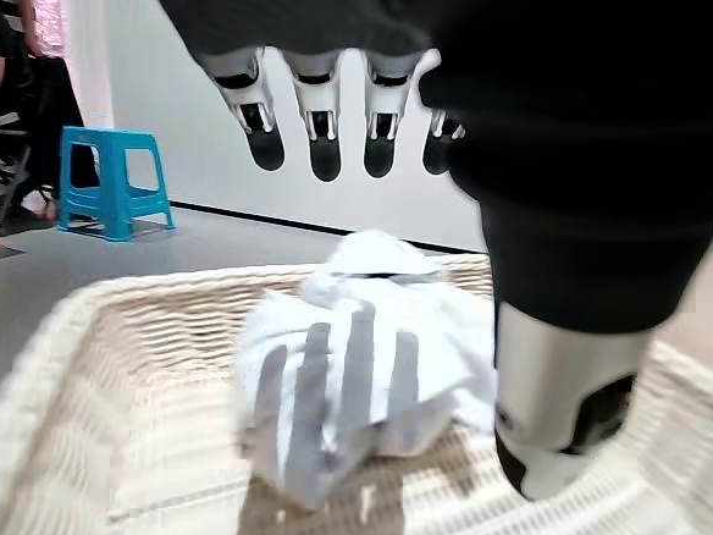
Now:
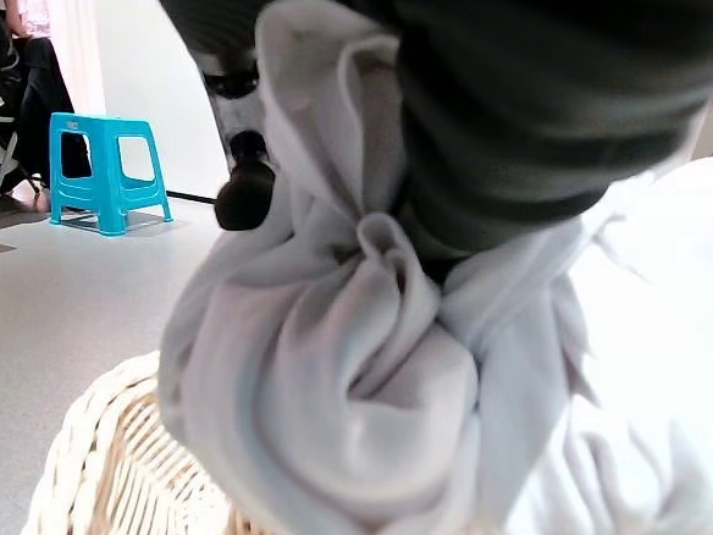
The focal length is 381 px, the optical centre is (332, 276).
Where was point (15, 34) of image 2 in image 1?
[31, 54]
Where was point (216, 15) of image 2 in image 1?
on the gripper
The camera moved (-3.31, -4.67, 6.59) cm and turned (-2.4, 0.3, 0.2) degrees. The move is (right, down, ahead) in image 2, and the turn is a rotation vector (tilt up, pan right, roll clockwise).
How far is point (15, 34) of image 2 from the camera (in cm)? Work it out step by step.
In image 1: (31, 54)
Lens distortion: small
Without the rotation = (31, 54) rotated by (2.4, -0.3, -0.2) degrees = (19, 32)
Disparity in x = 19 − 15 = 4 px, too small to triangulate
Estimated depth ≈ 149.2 cm
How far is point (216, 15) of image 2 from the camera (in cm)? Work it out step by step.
In image 1: it moves with the camera, so can't triangulate
Estimated depth ≈ 7.1 cm
